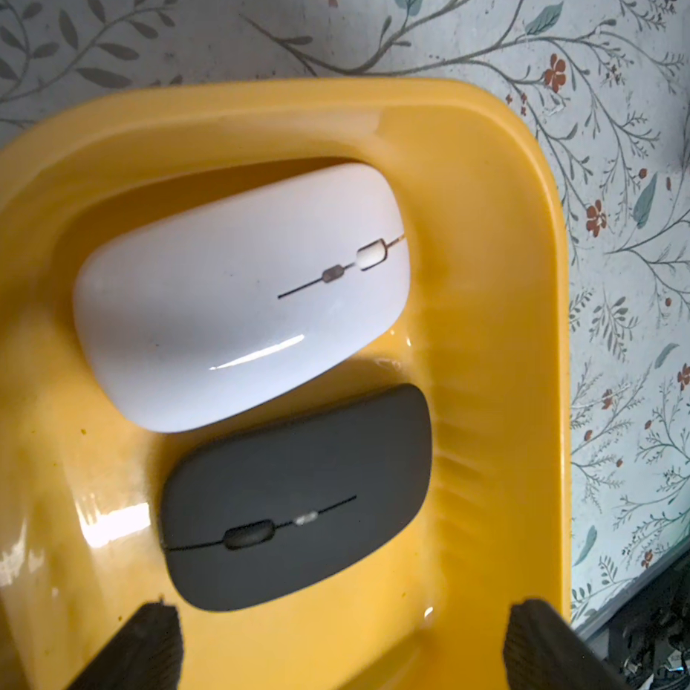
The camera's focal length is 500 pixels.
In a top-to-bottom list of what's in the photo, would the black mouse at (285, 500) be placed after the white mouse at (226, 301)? yes
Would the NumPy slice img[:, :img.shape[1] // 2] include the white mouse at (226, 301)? yes
